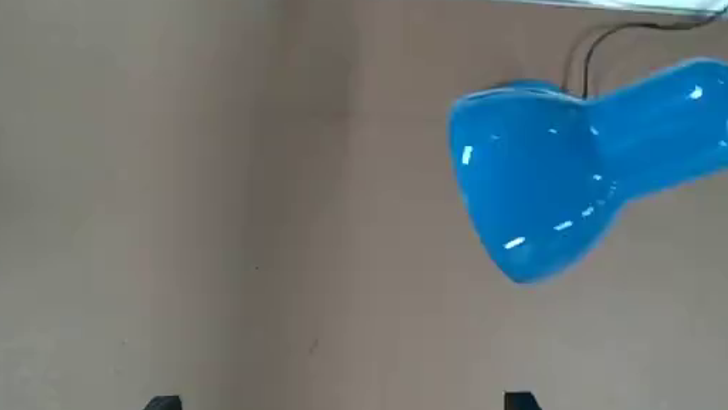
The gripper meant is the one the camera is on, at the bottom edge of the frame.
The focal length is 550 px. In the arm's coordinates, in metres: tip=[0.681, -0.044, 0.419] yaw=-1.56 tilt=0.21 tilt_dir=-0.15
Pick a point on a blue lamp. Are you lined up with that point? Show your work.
Blue lamp: pixel (549, 163)
Where the gripper would land: (360, 293)
Offset right in the picture ≈ 0.092 m
Offset up in the picture ≈ 0.082 m
Picture right, in the arm's axes = (cos(yaw), sin(yaw)) = (cos(-1.56), sin(-1.56)) = (0.011, -1.000)
Picture up, in the arm's axes = (-sin(yaw), cos(yaw)) = (1.000, 0.011)
Move = offset right × picture right + offset up × picture up = 0.092 × (0.011, -1.000) + 0.082 × (1.000, 0.011) = (0.083, -0.091) m
New position = tip + move = (0.681, -0.044) + (0.083, -0.091) = (0.764, -0.135) m
Length of the move = √(0.083² + (-0.091)²) = 0.123 m
Lined up (within 0.02 m)? 0.123 ≥ 0.02, so no
